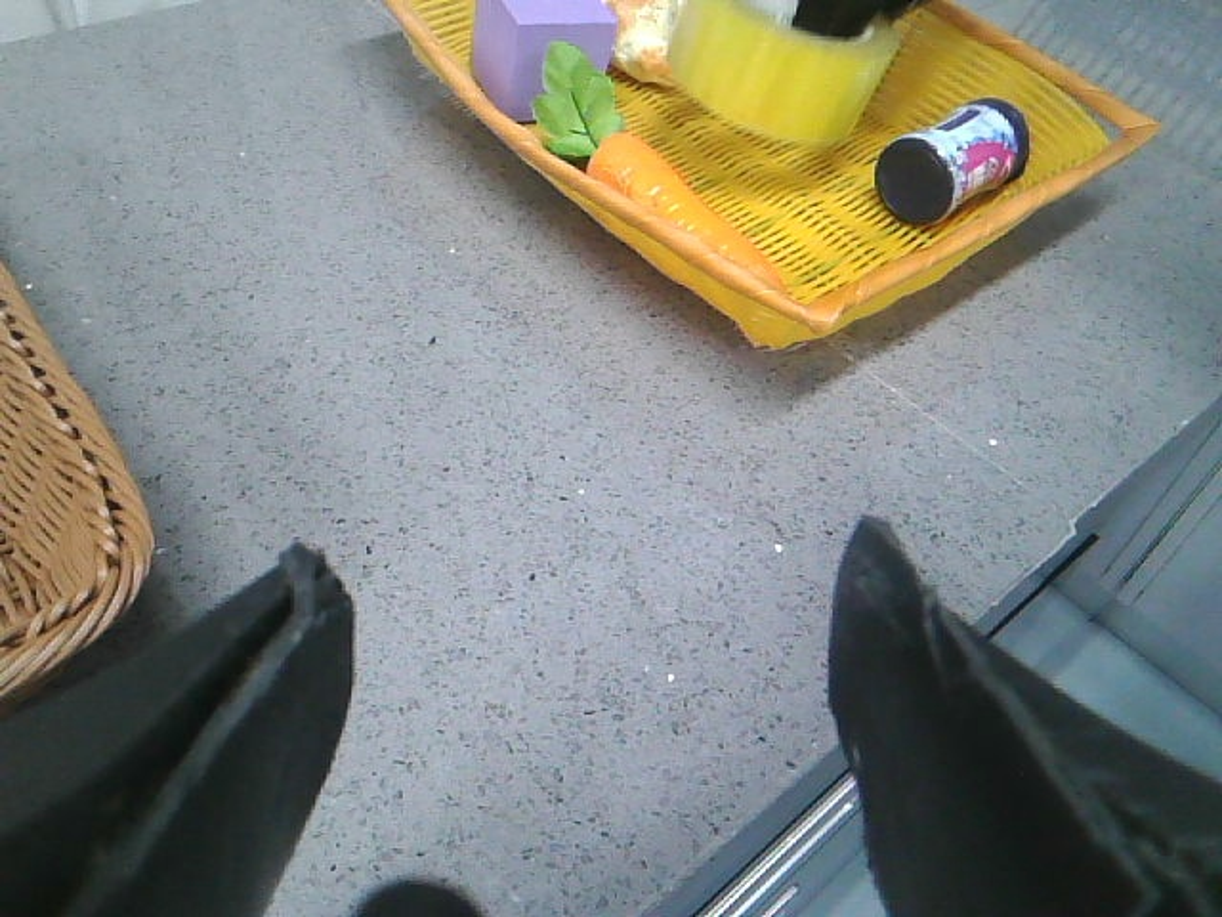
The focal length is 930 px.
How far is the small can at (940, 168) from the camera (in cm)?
49.4
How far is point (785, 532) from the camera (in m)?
0.367
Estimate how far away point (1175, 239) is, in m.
0.529
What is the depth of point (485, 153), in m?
0.539
